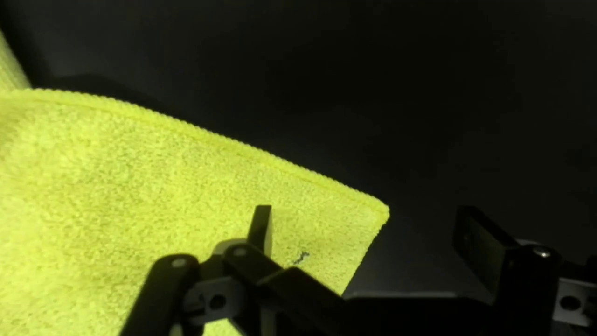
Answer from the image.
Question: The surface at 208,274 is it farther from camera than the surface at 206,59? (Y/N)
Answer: N

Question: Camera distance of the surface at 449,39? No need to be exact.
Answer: It's about 0.16 m away.

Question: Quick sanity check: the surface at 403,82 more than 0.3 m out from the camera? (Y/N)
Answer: N

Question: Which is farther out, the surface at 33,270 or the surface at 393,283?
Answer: Looks like the surface at 393,283.

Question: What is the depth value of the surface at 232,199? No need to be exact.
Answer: Approximately 0.16 m.

